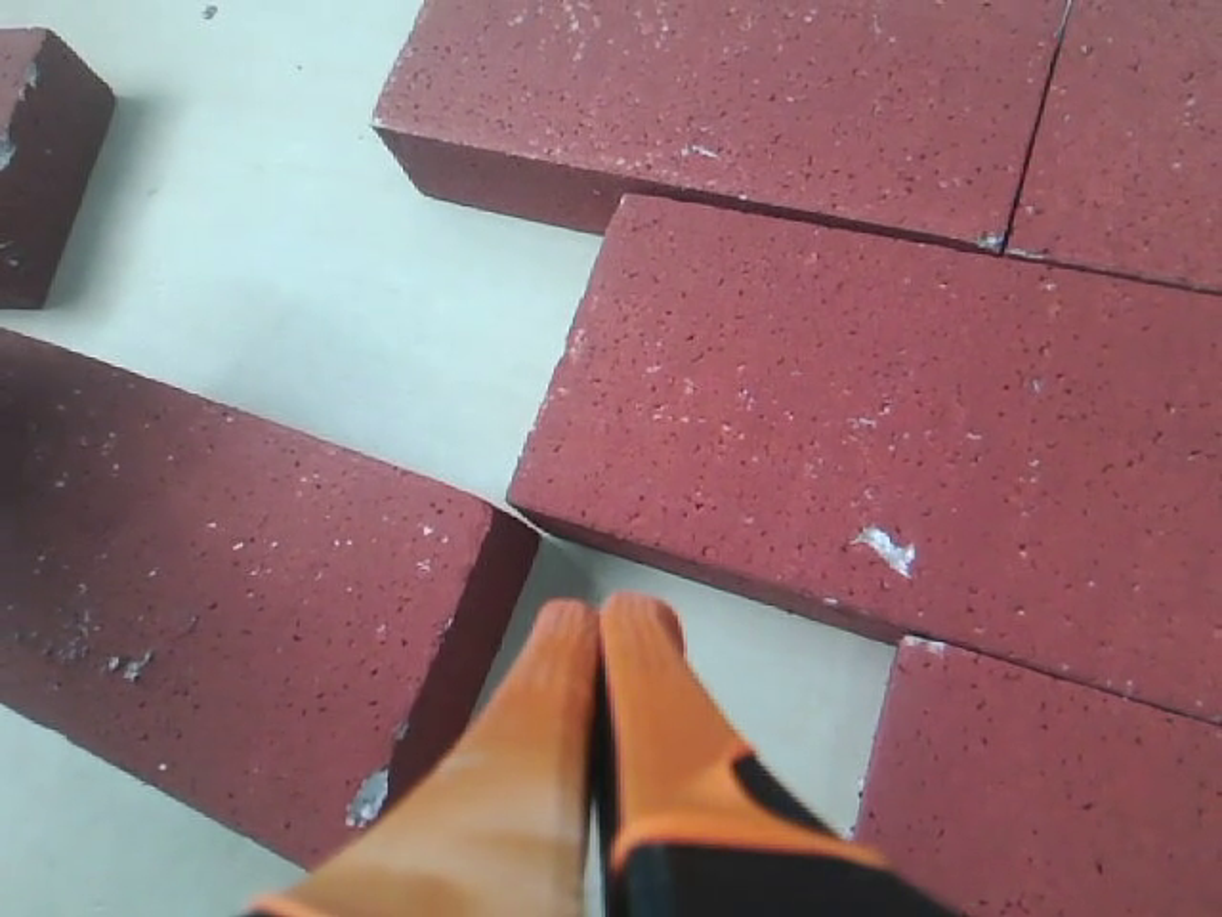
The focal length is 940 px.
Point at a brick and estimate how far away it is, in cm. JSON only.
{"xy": [243, 602], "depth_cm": 30.8}
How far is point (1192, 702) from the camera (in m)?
0.24
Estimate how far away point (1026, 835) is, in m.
0.24
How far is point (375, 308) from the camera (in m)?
0.39
